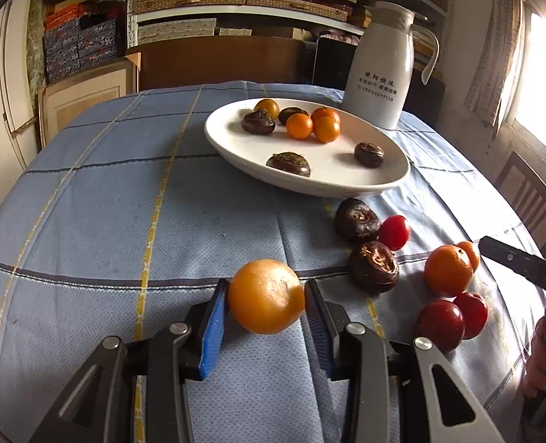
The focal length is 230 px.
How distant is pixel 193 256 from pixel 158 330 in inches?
2.36

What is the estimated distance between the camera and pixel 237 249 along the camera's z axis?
0.17m

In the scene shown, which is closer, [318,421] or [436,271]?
[318,421]

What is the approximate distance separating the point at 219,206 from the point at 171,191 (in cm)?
5.4

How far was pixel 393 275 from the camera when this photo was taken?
0.15 m

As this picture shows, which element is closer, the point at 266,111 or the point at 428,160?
the point at 266,111

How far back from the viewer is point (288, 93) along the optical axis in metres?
0.50

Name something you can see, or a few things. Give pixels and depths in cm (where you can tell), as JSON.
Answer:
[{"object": "yellow-orange fruit", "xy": [266, 296], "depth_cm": 10.1}, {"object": "plate", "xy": [390, 182]}]

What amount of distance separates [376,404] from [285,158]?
0.626 ft

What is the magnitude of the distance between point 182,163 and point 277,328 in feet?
0.70

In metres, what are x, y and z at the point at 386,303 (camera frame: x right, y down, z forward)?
(0.086, 0.060, 0.150)

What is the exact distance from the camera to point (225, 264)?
0.525 ft

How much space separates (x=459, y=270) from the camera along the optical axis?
0.13 m

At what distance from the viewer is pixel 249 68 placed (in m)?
0.96

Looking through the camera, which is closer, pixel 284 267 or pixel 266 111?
pixel 284 267

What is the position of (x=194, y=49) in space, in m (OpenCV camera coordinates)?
(-0.369, -0.832, 0.837)

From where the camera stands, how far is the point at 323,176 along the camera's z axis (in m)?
0.24

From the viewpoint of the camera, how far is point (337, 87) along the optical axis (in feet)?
3.37
